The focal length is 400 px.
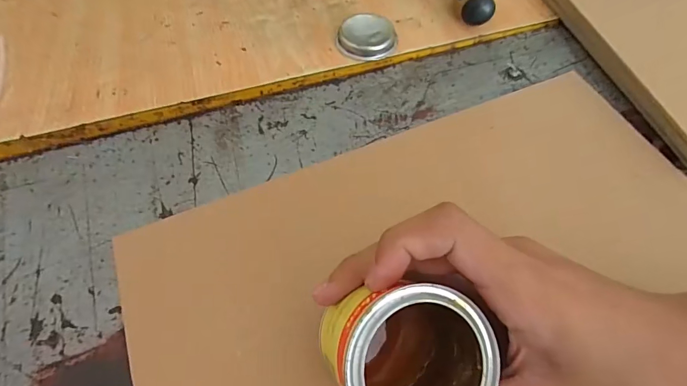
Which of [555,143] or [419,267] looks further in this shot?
[555,143]

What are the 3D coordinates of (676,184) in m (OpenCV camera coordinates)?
(0.210, -0.005, 0.249)

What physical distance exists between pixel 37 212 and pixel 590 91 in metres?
0.388

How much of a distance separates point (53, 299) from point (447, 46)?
0.321 metres

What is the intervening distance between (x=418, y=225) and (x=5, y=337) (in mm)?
227

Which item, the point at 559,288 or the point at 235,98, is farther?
the point at 235,98

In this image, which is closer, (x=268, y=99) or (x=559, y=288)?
(x=559, y=288)

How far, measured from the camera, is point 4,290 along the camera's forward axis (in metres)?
0.223

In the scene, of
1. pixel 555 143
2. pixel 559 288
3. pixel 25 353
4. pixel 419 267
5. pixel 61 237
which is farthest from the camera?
pixel 555 143

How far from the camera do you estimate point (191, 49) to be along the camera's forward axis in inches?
12.54

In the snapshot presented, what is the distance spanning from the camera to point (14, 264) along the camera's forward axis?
0.232 m

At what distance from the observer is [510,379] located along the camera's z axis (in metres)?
0.158

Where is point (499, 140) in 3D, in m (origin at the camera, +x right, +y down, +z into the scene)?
(0.106, -0.036, 0.270)

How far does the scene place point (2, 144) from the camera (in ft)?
0.883

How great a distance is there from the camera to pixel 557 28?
0.334 meters

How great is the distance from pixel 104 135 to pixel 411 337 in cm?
24.9

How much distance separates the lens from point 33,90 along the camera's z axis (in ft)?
0.952

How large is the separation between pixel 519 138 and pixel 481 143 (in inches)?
1.06

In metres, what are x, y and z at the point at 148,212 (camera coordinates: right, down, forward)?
(-0.122, 0.012, 0.248)

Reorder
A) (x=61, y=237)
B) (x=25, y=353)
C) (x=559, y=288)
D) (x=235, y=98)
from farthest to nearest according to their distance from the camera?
(x=235, y=98) > (x=61, y=237) > (x=25, y=353) > (x=559, y=288)

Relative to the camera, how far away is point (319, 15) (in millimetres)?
340

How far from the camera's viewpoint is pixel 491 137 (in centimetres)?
27.2

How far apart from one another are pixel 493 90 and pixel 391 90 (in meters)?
0.076
